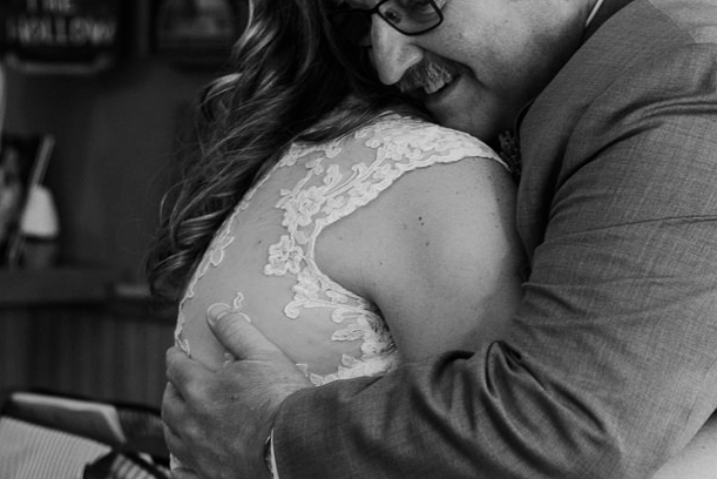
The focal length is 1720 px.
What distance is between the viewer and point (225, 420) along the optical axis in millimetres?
1430

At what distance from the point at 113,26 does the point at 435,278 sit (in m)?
3.37

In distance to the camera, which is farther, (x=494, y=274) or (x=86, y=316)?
(x=86, y=316)

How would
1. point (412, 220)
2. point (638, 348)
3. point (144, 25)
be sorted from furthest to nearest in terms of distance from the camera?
point (144, 25) → point (412, 220) → point (638, 348)

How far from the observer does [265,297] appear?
1486 millimetres

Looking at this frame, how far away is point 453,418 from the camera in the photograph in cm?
124

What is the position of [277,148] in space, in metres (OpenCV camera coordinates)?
(-0.08, -0.09, 1.65)

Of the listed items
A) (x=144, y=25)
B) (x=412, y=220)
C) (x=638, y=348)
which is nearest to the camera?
(x=638, y=348)

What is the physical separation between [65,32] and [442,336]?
134 inches

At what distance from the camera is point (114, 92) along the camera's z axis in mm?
4796

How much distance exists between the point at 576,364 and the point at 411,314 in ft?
0.79

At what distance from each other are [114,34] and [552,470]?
360cm

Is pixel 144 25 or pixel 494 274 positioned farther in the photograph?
pixel 144 25

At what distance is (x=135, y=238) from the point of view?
4.71 m

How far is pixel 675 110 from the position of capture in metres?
1.25

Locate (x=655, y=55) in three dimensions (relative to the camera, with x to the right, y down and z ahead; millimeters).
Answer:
(225, -139, 1293)

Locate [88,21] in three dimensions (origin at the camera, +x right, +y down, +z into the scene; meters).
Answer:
(-0.72, -0.58, 4.63)

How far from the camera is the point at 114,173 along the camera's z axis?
15.8 ft

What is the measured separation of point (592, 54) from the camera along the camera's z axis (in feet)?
4.40

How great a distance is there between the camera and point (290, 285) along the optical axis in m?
1.48

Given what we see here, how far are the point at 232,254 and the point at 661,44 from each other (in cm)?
44

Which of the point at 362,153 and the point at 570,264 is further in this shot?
the point at 362,153

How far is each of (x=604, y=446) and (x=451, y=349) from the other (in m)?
0.22
